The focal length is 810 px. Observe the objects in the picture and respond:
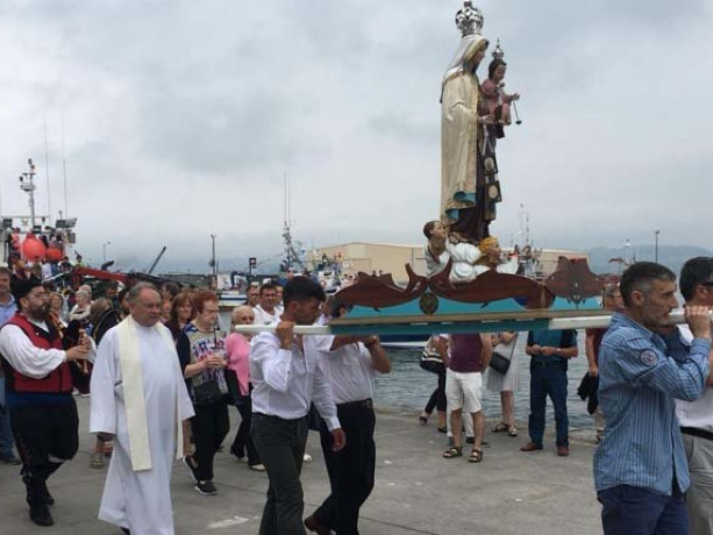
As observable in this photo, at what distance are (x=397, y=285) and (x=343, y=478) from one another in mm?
1870

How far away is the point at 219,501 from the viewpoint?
23.8 ft

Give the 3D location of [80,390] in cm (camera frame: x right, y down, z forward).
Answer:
(-235, 105, 698)

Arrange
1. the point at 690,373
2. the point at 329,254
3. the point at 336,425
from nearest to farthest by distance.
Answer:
the point at 690,373, the point at 336,425, the point at 329,254

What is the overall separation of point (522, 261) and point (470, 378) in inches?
80.5

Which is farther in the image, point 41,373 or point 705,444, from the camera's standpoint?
point 41,373

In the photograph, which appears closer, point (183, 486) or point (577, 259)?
point (577, 259)

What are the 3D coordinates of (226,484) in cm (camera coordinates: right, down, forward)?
(-125, 209, 786)

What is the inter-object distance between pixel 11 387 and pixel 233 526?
6.69ft

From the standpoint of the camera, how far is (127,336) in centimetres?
538

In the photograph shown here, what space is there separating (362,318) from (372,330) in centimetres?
10

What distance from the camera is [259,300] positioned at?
9410mm

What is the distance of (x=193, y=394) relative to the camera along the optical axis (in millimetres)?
7712

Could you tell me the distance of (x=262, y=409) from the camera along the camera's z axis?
5.21 meters

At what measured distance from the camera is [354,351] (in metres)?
5.90

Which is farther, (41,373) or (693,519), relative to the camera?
(41,373)

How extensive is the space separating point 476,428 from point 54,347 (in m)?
4.49

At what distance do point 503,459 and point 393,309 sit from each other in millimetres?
5015

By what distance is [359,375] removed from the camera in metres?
5.86

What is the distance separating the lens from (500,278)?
4.18 metres

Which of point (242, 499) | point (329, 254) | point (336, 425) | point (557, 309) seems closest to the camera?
point (557, 309)

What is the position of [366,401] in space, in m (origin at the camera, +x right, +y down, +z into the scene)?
(0.08, 0.97, 5.86)

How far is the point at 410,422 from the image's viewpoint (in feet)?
37.0
